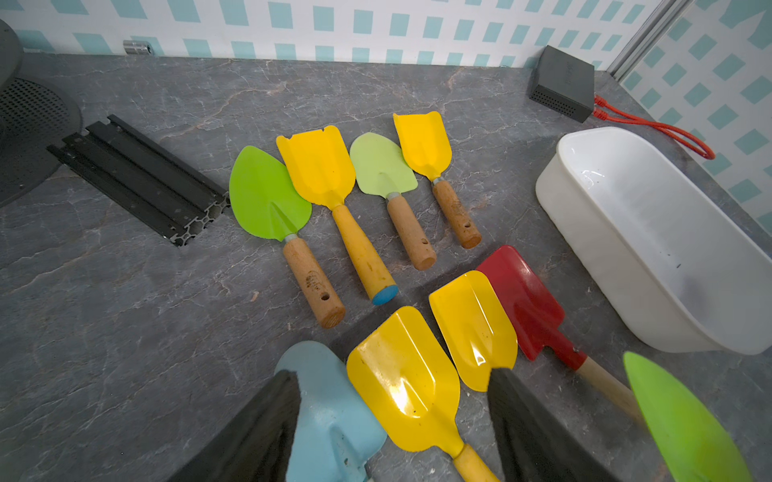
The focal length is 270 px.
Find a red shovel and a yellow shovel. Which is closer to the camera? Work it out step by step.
Red shovel: pixel (534, 312), depth ≈ 26.7 cm
Yellow shovel: pixel (403, 377), depth ≈ 21.6 cm
Comparison: 21.6 < 26.7
Closer to the camera: yellow shovel
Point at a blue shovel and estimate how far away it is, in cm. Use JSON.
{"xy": [339, 432], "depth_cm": 19.4}
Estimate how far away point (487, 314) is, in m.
0.247
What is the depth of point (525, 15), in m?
0.487
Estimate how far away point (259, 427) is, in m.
0.070
